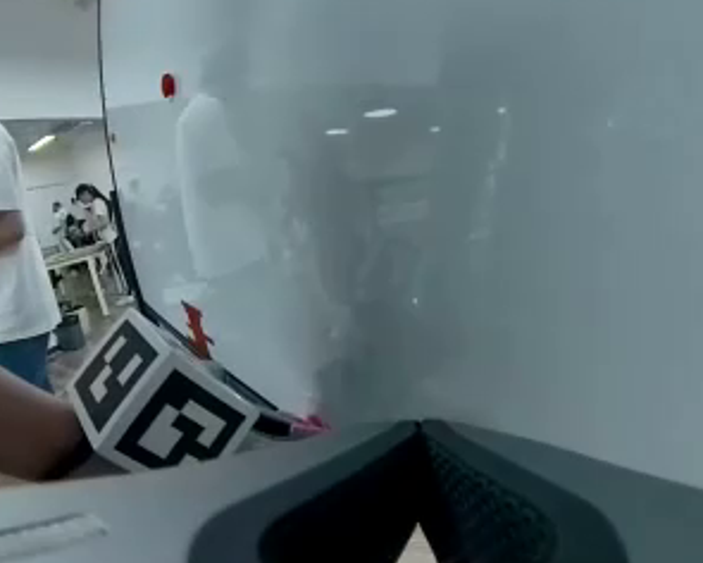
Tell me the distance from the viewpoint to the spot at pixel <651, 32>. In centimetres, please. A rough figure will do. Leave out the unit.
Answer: 8
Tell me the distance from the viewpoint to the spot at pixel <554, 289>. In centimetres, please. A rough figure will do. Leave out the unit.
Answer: 14
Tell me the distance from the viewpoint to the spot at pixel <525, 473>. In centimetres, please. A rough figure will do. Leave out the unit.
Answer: 7
